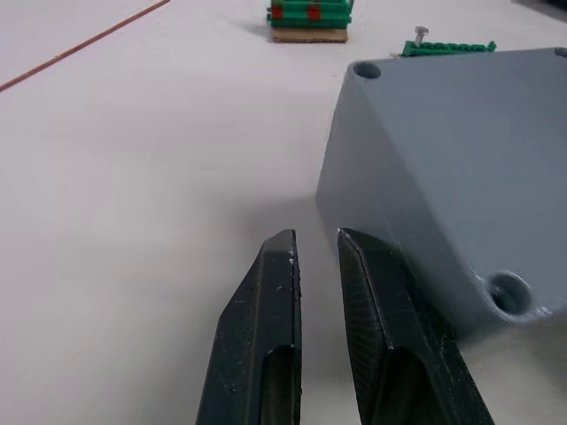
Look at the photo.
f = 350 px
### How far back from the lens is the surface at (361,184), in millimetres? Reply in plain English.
The surface at (361,184) is at a depth of 92mm.

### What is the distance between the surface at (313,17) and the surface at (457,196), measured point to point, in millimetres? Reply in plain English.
The distance separating the surface at (313,17) and the surface at (457,196) is roughly 164mm.

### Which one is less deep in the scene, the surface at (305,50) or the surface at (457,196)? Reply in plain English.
Looking at the surface at (305,50) and the surface at (457,196), what sits nearer the lens is the surface at (457,196).

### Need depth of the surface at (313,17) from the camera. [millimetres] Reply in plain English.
From the lens, the surface at (313,17) is about 195mm away.

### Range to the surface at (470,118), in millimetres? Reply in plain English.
From the viewpoint of this photo, the surface at (470,118) is 83mm away.

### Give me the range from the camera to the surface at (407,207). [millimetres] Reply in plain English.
In camera coordinates, the surface at (407,207) has a depth of 75mm.

